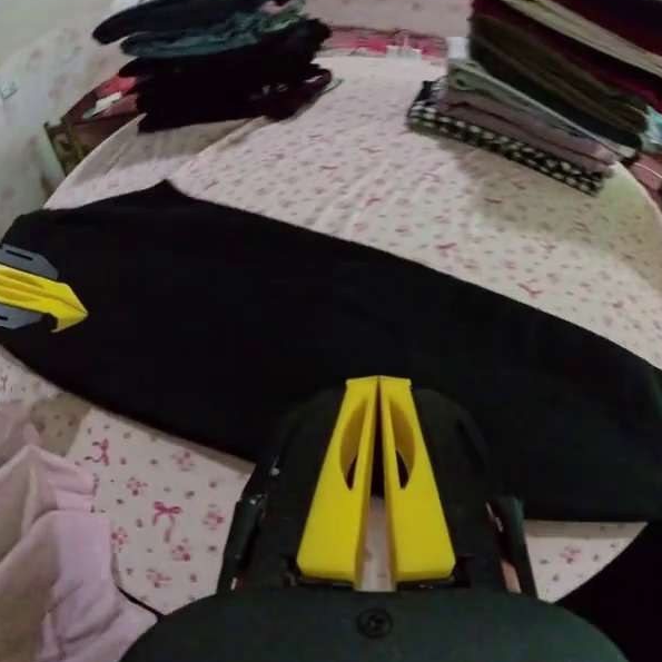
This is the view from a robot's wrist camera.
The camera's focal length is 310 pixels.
Measure the straight-line distance from the spot at pixel (190,476) to the pants at (336,320). [inches] Just the number.
Answer:
9.3
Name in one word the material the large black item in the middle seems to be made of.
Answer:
Fabric
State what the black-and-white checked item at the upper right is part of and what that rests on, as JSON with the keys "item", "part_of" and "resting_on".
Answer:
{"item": "black-and-white checked cloth", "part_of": "stack of folded clothes", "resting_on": "floral-patterned sheet"}
From this vantage point, how far off is the spot at pixel (190,476)? [inches] Just the number.
Answer:
11.6
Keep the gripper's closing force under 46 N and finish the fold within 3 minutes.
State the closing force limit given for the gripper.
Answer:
Under 46 N
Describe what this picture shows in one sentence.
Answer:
Two grippers with yellow fingers are at a black garment laid out on a floral-patterned sheet, with stacks of folded clothes behind it.
From the camera, how far is the spot at pixel (583,313)? [inches] Just the number.
Answer:
14.9
